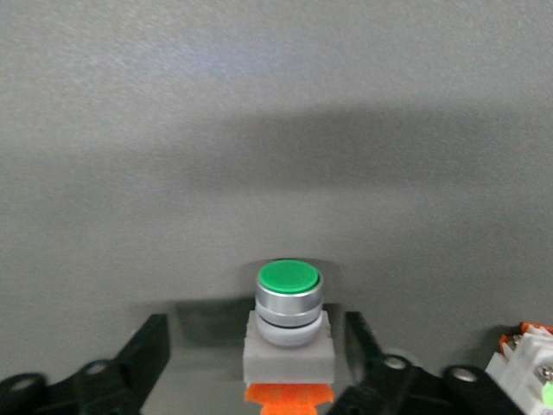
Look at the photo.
To get the tool pointing straight at the green button seen at 289,312, which way do I go and by how much, in cm? No need to be exact. Reply in plain English. -> Lining up the fingers on the green button seen at 289,312 means moving them 1 centimetre to the right and 3 centimetres up.
